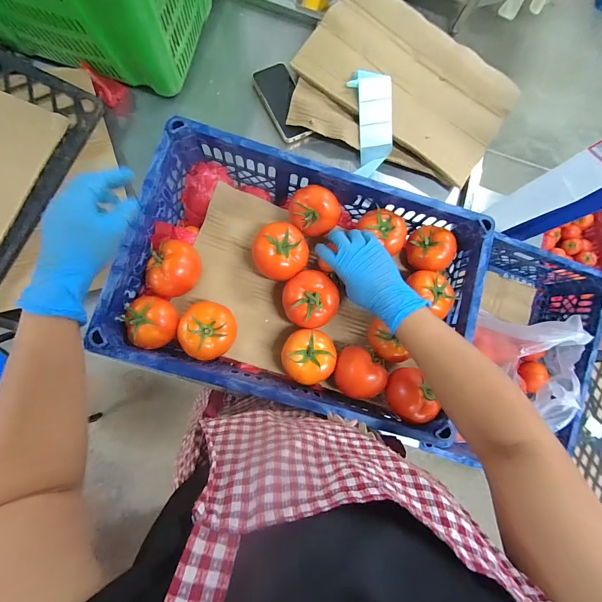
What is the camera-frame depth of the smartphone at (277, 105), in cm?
61.3
